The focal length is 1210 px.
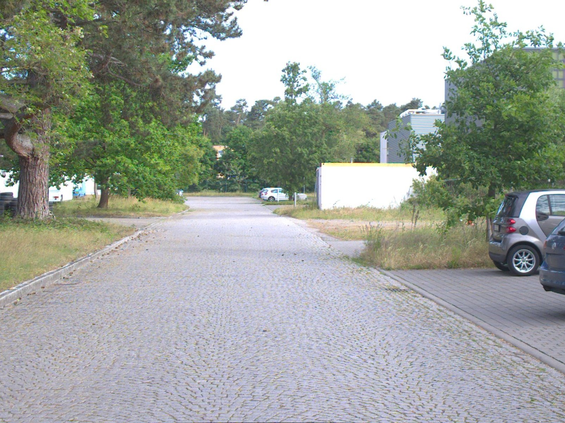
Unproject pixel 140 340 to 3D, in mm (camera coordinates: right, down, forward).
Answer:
(-1417, 1276, 12035)

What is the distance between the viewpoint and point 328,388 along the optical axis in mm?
9207

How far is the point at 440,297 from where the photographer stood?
60.1 feet

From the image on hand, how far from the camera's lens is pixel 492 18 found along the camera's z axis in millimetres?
26023

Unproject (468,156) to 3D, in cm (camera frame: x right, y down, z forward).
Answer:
(380, -112, 2477)

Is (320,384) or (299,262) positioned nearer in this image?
(320,384)

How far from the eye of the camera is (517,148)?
25623 mm

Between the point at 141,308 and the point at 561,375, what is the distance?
612 centimetres

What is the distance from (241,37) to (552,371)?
3003 cm

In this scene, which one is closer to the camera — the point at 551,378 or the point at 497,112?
the point at 551,378

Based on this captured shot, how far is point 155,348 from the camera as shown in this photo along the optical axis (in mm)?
11352

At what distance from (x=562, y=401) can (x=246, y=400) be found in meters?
2.47

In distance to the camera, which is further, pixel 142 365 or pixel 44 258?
pixel 44 258

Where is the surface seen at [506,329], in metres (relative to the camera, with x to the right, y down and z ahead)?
(2.63, 1.37, 14.23)

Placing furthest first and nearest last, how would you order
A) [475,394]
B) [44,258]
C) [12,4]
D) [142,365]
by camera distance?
1. [44,258]
2. [12,4]
3. [142,365]
4. [475,394]

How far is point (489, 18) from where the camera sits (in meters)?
25.8

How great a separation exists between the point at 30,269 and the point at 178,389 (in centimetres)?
1103

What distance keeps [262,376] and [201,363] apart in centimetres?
85

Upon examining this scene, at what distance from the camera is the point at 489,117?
25.9m

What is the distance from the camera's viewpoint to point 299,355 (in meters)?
11.1

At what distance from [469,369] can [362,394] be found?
1922 millimetres

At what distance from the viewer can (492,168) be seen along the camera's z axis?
82.2 feet

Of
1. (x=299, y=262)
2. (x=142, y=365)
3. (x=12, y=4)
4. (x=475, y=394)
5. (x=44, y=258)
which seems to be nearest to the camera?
(x=475, y=394)
